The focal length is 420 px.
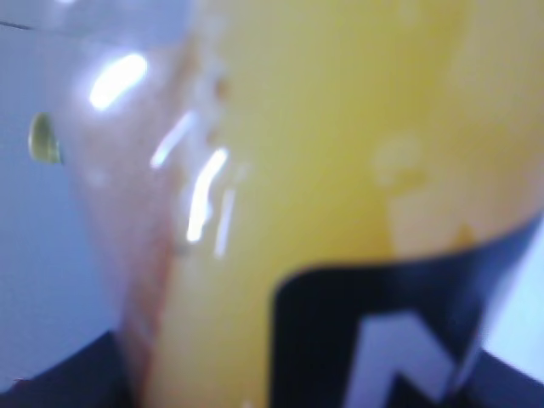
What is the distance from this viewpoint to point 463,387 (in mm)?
66

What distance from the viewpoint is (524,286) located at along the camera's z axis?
0.16m

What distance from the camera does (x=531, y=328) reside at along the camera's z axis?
5.95 inches
